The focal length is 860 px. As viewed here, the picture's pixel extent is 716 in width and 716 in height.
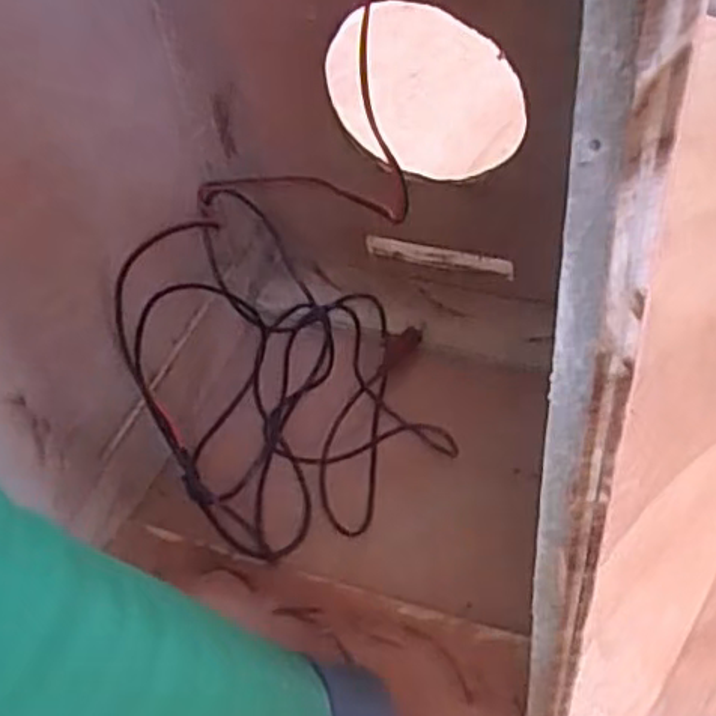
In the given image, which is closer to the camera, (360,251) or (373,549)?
(373,549)

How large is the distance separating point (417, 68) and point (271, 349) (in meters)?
0.34

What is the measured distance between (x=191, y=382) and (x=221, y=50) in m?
0.20

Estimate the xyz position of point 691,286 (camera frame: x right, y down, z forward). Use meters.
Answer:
(0.224, -0.048, 0.558)

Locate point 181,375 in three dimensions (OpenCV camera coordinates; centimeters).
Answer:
(-10.2, 0.7, 52.6)

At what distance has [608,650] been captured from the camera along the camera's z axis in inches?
17.13

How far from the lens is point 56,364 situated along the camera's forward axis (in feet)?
1.38

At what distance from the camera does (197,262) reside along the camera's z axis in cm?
49.9

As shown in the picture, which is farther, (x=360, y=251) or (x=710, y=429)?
(x=360, y=251)

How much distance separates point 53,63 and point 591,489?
29.4 centimetres

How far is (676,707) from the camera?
41.5 cm

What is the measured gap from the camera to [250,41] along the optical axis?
461mm

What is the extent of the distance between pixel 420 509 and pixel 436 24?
471mm

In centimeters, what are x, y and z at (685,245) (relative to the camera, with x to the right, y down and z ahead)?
(23.0, -7.9, 58.2)

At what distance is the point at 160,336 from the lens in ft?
1.64

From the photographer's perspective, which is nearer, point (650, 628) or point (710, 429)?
point (650, 628)

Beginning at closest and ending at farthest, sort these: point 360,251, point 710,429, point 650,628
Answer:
point 650,628 → point 710,429 → point 360,251

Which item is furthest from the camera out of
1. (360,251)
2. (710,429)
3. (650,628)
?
(360,251)

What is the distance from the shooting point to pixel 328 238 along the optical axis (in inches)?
22.27

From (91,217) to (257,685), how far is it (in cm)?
23.1

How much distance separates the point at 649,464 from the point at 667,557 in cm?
5.5

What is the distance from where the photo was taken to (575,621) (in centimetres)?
26.0

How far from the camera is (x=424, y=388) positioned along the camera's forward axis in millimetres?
531
